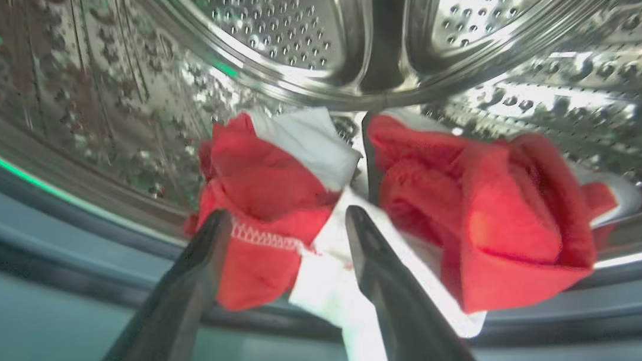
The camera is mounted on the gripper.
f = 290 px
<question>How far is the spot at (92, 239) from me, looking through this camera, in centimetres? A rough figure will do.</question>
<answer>approx. 12 centimetres</answer>
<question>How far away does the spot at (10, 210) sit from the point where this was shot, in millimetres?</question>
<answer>approx. 93 millimetres</answer>
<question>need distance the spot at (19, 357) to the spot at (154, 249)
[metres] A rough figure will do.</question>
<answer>approx. 0.06 metres</answer>
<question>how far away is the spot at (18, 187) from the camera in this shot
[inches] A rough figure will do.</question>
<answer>approx. 4 inches</answer>
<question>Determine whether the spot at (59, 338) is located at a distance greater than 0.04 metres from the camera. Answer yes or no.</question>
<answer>yes</answer>
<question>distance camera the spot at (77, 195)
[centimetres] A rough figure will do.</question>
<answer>approx. 12 centimetres</answer>
